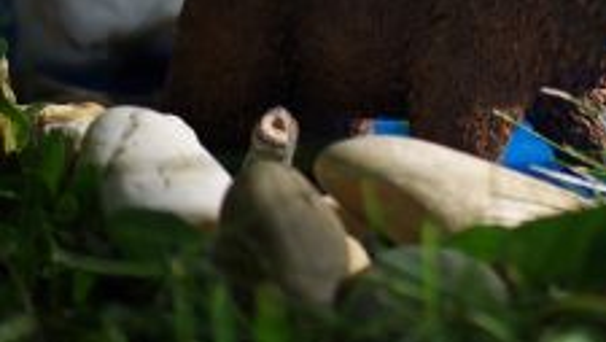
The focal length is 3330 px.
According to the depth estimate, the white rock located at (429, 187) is 548mm from the camera.
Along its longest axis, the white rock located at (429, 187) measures 45mm.
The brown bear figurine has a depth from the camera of 590mm.
